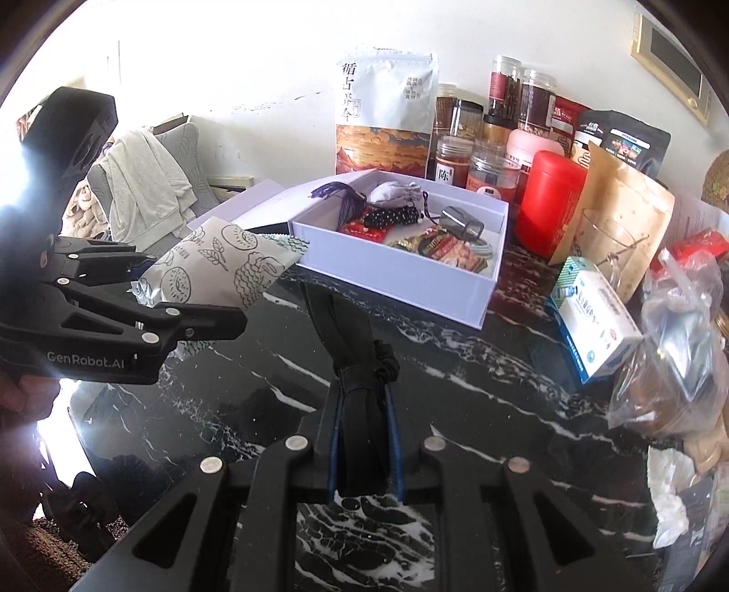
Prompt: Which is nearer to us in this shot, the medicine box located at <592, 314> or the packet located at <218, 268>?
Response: packet

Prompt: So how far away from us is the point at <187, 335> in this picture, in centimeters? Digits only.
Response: 11.3

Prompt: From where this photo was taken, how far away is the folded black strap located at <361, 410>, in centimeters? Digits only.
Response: 9.9

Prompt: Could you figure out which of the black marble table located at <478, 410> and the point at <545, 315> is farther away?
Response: point at <545, 315>

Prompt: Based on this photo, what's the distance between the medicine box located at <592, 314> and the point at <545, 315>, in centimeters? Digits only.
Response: 7.4

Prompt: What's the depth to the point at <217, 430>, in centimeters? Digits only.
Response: 18.9

